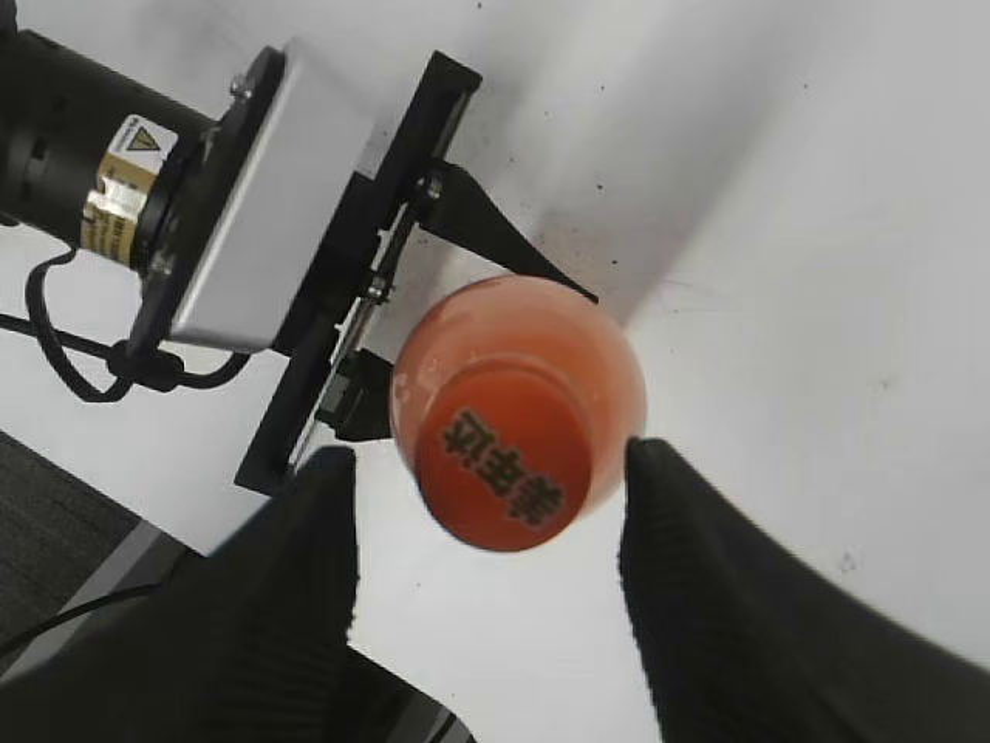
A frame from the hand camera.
what in-plane offset gets the end effector aligned with the cap at (505, 460) in the wrist cam view right 0.2 centimetres / up 0.5 centimetres
